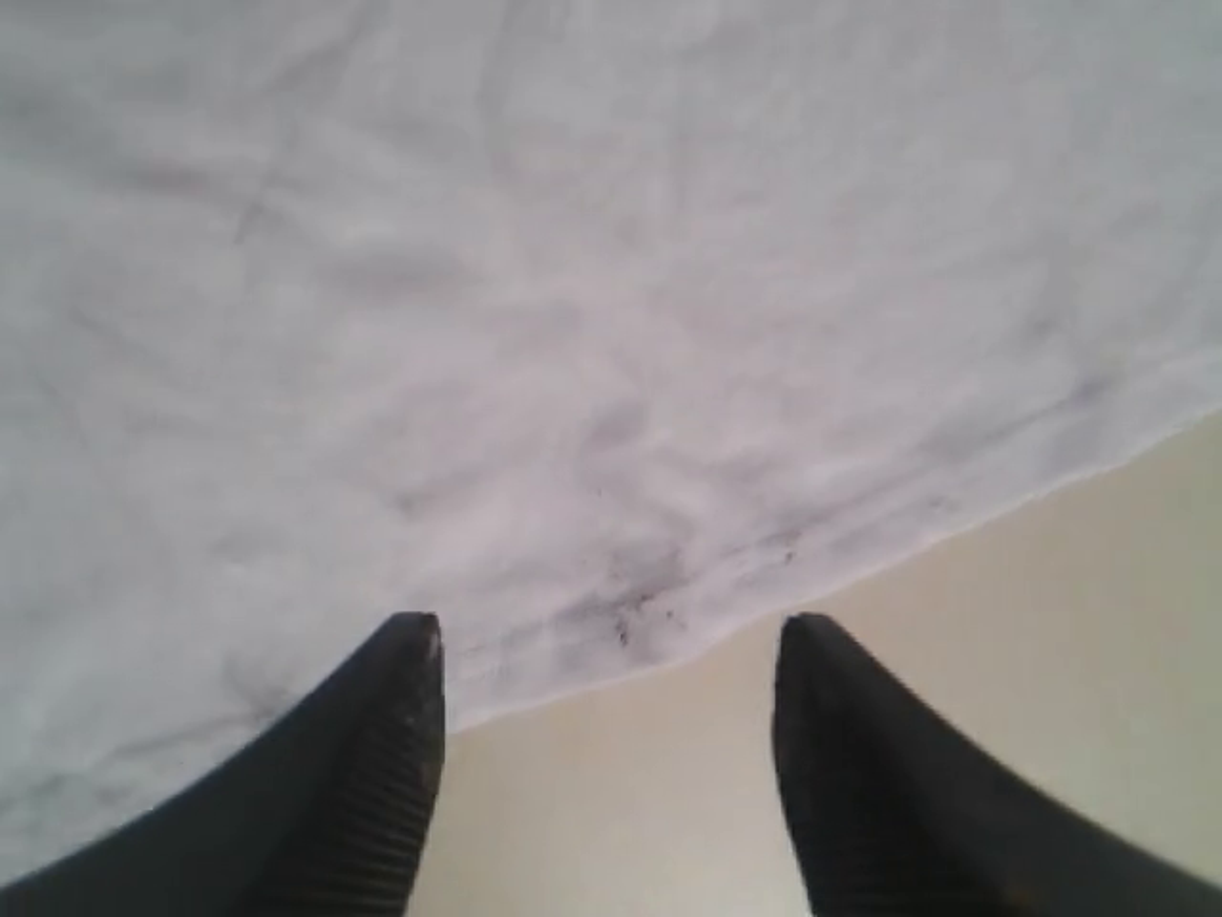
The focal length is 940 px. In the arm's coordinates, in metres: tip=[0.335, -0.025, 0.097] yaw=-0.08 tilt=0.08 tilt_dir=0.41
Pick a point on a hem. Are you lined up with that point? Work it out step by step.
Hem: pixel (764, 566)
Spot straight below the gripper: (571, 390)
Offset right in the picture: about 0.053 m
Offset up in the picture: about -0.049 m
Picture right, in the arm's axes = (cos(yaw), sin(yaw)) = (cos(-0.08), sin(-0.08)) = (0.997, -0.080)
Picture up, in the arm's axes = (-sin(yaw), cos(yaw)) = (0.080, 0.997)
Move = offset right * picture right + offset up * picture up = 0.053 * (0.997, -0.080) + (-0.049) * (0.080, 0.997) = (0.049, -0.053) m
New position = tip + move = (0.335, -0.025) + (0.049, -0.053) = (0.384, -0.078) m
Length of the move = sqrt(0.049^2 + (-0.053)^2) = 0.072 m
Lined up (within 0.02 m)? 0.072 >= 0.02, so no
